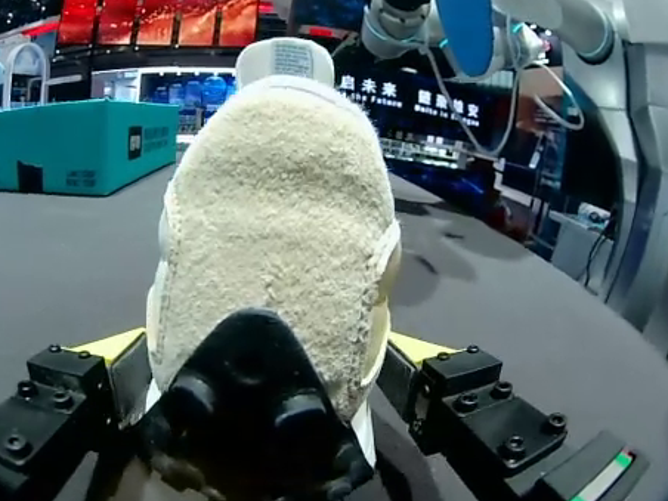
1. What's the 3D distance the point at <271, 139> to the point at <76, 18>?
Approximately 611.2 cm.
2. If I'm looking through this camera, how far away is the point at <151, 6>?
Approximately 315.4 cm.
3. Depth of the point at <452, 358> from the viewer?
Approximately 8.0 cm.
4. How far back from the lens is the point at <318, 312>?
Approximately 5.7 cm.
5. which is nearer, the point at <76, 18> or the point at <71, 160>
The point at <71, 160>.
